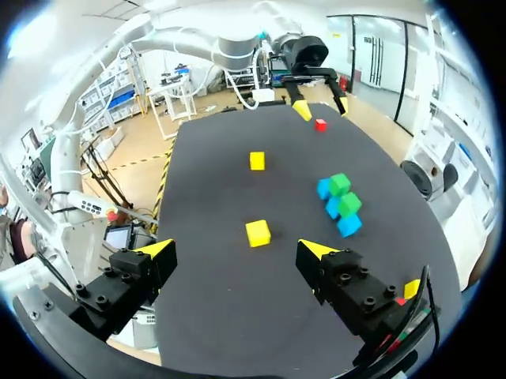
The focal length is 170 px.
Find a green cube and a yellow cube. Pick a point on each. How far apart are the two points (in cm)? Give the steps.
Green cube: at (340, 185), depth ≈ 25.4 cm
Yellow cube: at (257, 230), depth ≈ 24.8 cm
Difference in the image plane ≈ 16.2 cm
Depth difference = 25.4 - 24.8 = 0.6 cm
Total distance = √(difference in the image plane² + depth difference²) = √(16.2² + 0.6²) = 16.2 cm
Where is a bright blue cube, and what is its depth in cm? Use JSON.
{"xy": [349, 225], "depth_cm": 23.2}
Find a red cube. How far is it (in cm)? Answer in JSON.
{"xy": [320, 125], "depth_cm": 47.8}
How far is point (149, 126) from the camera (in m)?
2.63
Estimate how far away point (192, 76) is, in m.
3.27
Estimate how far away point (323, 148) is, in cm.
42.8
